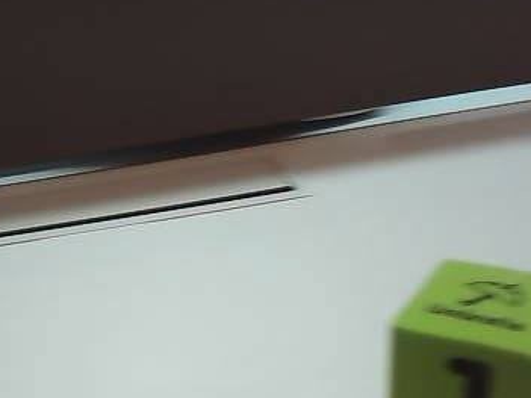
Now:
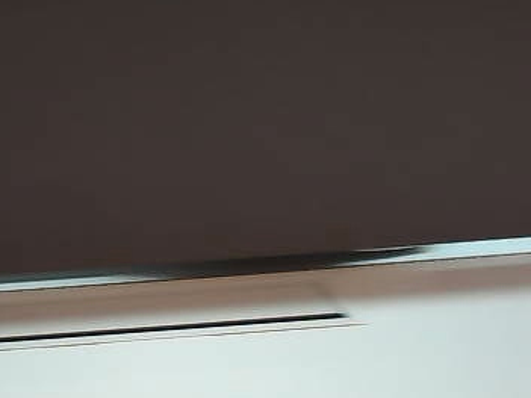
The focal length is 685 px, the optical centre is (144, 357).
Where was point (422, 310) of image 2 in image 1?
[376, 176]
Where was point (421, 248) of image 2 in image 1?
[375, 112]
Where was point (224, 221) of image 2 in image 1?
[166, 98]
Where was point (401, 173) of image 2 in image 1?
[351, 27]
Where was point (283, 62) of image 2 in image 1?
out of view
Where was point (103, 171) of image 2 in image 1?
[29, 51]
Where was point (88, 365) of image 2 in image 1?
[26, 262]
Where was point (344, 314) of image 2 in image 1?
[295, 186]
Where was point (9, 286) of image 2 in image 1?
out of view
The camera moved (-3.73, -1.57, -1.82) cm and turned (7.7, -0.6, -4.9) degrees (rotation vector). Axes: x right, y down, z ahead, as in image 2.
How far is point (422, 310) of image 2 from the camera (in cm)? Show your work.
In image 1: (376, 176)
Lens distortion: small
Without the rotation = (376, 176) rotated by (-7.7, 0.6, 4.9) degrees = (389, 291)
Disparity in x = 389 - 422 = -33 px
Pixels from centre = 389 - 144 = 245 px
Depth = (focal length × move right - pixels from centre × move ahead) / disparity = (685 × (-3.73) - 245 × (-1.82)) / (-33) = (-2555.05 - (-445.9)) / (-33) = -2109.15 / (-33) = 63.9 cm
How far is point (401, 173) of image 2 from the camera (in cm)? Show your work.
In image 1: (351, 27)
Lens distortion: small
Without the rotation = (351, 27) rotated by (-7.7, 0.6, 4.9) degrees = (370, 151)
Disparity in x = 370 - 401 = -31 px
Pixels from centre = 370 - 144 = 226 px
Depth = (focal length × move right - pixels from centre × move ahead) / disparity = (685 × (-3.73) - 226 × (-1.82)) / (-31) = (-2555.05 - (-411.32)) / (-31) = -2143.73 / (-31) = 69.2 cm
